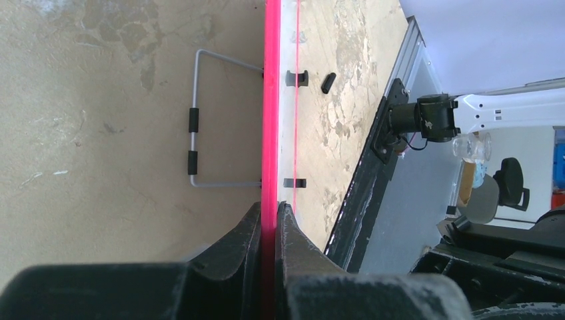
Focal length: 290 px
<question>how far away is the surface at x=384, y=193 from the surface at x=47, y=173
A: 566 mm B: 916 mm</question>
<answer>A</answer>
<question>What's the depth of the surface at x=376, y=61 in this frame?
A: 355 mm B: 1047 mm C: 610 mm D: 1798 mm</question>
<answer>C</answer>
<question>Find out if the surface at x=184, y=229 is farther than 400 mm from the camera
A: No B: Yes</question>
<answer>A</answer>
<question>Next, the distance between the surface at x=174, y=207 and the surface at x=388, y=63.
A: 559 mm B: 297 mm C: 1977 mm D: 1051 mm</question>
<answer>A</answer>
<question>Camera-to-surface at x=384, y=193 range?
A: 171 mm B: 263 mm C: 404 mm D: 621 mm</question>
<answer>D</answer>
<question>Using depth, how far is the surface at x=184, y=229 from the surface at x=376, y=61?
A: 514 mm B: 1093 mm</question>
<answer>A</answer>
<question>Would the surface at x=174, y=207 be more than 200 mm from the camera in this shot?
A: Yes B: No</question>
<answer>A</answer>
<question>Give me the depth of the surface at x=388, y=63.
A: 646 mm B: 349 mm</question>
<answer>A</answer>
